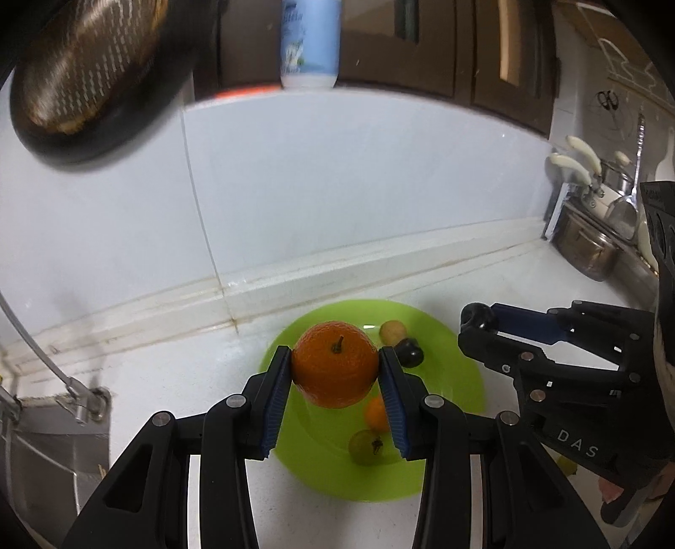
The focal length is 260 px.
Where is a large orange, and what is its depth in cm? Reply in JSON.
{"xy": [333, 361], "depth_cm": 10.0}
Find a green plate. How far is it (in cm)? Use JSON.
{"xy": [315, 435], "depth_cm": 19.5}
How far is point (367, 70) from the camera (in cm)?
23.9
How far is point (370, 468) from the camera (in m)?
0.170
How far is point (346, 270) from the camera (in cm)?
32.4
